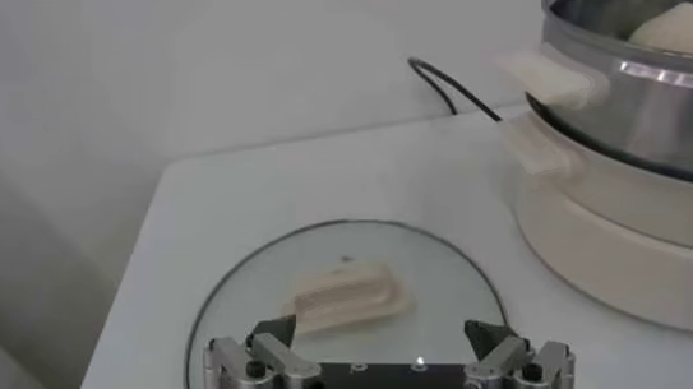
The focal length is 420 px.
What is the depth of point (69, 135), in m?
0.579
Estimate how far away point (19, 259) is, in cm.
67.7
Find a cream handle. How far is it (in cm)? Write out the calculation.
Pixel: (347, 295)
Edge pixels: (282, 308), (401, 282)
Size in the image = √((401 - 282)² + (308 - 282)²) = 122 px
Physical size ≈ 10.2 cm
Depth = focal length × physical size / size in the image = 420 × 10.2 / 122 = 35.1 cm
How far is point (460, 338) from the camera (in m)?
0.355
